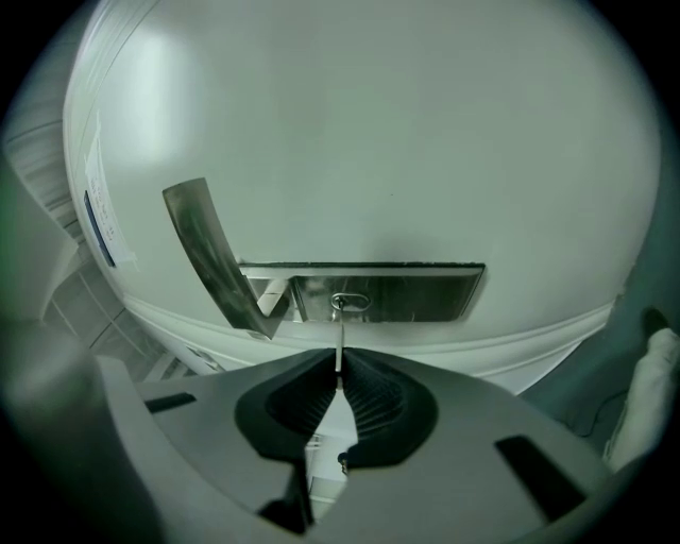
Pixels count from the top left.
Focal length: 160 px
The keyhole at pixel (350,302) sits 0.154 metres from the camera.
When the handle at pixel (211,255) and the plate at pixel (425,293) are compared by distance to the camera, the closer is the handle.
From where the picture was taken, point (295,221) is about 0.126 metres away.
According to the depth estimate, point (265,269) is 0.151 metres from the camera.
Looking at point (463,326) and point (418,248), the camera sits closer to point (418,248).
